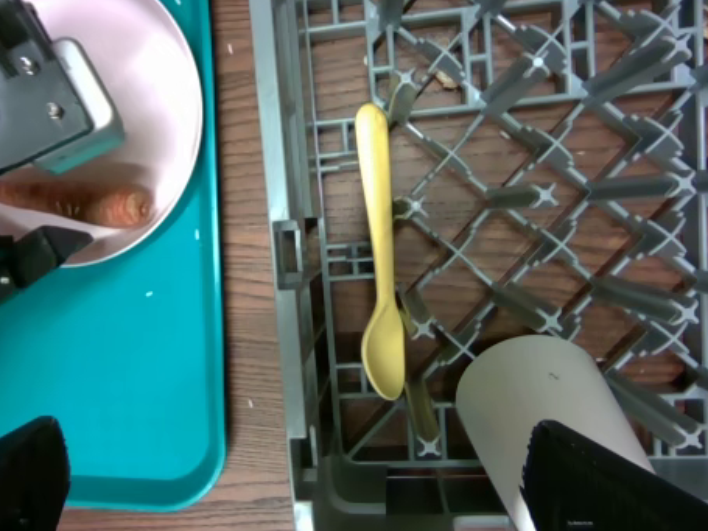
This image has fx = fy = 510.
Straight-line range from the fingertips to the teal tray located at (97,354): 11.0 inches.
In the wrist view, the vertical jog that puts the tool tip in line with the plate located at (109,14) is 3.2 inches up.
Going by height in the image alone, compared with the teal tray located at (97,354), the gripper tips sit lower.
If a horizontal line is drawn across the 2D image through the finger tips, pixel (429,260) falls above it.
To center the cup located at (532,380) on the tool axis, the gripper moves 4.3 inches right and 3.0 inches down.
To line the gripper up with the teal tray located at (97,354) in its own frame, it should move 5.3 inches left and 5.0 inches down.
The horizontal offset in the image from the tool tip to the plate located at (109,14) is 4.5 inches left.
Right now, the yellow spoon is 6.9 inches from the gripper tips.
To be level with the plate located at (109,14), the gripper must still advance 10.7 inches.
